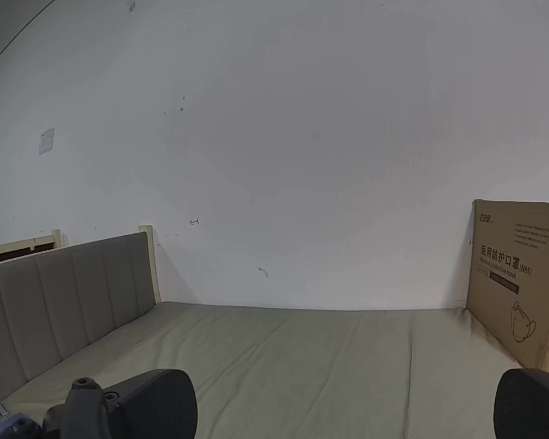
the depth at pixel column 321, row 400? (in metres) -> 0.545 metres
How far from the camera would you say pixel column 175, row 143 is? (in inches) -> 50.4 inches
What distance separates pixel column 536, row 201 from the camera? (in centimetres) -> 84.6 centimetres
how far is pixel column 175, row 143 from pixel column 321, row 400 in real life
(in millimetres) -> 1226 millimetres
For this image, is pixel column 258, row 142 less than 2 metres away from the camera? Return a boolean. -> true
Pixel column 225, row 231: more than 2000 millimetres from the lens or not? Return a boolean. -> false
